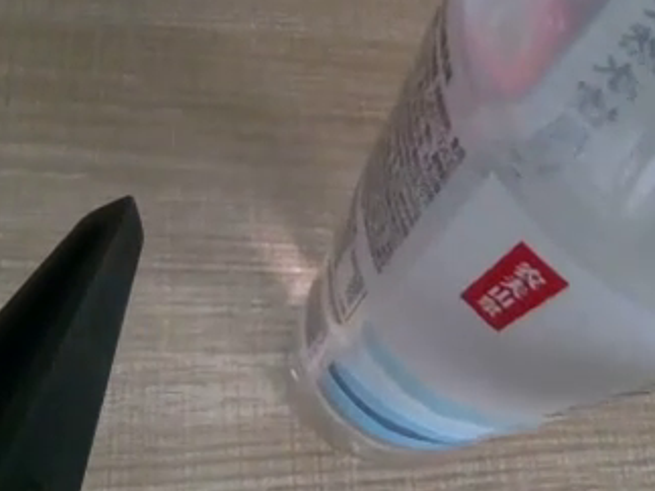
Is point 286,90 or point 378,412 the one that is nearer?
point 378,412

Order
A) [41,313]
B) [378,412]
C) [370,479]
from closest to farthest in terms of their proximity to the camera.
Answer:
1. [41,313]
2. [378,412]
3. [370,479]

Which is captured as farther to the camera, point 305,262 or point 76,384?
point 305,262

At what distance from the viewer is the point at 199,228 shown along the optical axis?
21.3cm

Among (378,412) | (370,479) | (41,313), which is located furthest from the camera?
(370,479)

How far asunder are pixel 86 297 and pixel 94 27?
0.171 meters

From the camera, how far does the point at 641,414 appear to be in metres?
0.211

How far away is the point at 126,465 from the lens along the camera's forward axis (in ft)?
0.594

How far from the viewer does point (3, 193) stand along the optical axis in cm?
20.5

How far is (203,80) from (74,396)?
0.166 meters

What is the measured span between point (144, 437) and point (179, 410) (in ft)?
0.038

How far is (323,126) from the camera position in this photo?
9.32 inches

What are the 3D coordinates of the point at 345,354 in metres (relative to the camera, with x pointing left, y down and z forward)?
(-0.004, 0.021, 0.129)

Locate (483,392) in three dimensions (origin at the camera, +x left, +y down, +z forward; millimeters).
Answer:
(-25, 23, 102)

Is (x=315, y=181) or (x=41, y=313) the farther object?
(x=315, y=181)

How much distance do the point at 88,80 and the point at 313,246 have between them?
9.7 cm

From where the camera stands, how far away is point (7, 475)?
0.234 feet

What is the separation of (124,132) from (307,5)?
9.0 centimetres

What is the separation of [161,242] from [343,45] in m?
0.106

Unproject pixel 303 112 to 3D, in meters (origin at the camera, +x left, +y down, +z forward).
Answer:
(0.008, -0.048, 0.238)

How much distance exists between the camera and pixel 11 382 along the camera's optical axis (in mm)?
82

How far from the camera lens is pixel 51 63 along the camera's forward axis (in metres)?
0.227

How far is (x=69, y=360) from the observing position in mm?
90
